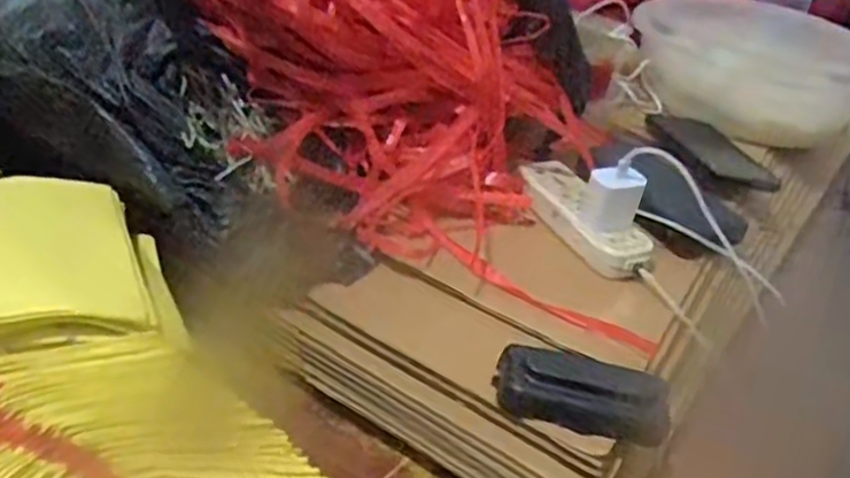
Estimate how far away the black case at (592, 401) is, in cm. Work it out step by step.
Endpoints: (493, 377), (670, 424)
Real size: about 11.3 cm
Size in the image = sqrt((670 - 493)^2 + (424 - 377)^2) = 183 px
Focal length: about 780 px
Distance = focal length * real size / size in the image = 780 * 11.3 / 183 = 48.2 cm
